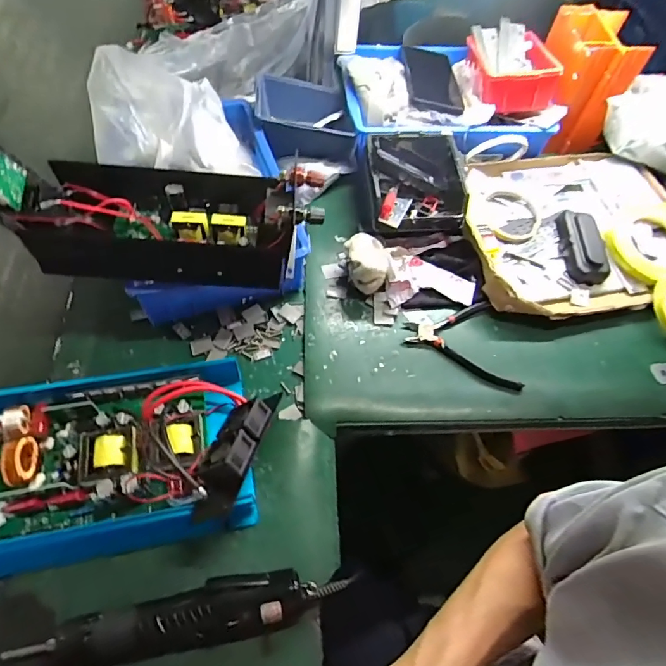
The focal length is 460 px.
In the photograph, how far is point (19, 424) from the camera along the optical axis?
0.43 meters

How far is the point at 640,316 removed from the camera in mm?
552

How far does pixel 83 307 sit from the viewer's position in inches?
21.73

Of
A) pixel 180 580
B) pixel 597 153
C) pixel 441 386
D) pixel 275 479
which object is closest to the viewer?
pixel 180 580

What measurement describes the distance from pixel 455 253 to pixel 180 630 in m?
0.53

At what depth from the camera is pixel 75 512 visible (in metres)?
0.42

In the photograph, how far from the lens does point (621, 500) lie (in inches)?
10.55

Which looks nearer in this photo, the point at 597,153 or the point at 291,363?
the point at 291,363

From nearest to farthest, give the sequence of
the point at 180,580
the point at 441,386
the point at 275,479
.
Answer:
the point at 180,580
the point at 275,479
the point at 441,386

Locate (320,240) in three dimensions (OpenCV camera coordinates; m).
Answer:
(-0.017, -0.126, 0.630)

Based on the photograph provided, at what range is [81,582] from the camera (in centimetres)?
41.0

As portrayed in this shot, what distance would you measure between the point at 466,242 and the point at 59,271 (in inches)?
18.77

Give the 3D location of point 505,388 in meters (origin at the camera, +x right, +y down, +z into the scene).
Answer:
(0.195, 0.062, 0.521)

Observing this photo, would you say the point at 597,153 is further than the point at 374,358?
Yes

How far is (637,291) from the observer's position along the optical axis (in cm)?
57.4

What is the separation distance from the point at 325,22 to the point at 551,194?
39.0cm

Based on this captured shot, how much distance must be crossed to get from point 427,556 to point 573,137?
0.97 meters

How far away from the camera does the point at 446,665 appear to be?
13.49 inches

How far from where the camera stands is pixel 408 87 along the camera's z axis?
2.053 feet

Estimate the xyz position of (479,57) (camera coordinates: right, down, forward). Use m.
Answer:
(0.201, -0.378, 0.636)

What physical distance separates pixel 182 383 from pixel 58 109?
1.759 ft

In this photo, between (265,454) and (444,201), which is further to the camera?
(444,201)

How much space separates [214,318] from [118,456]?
7.55 inches
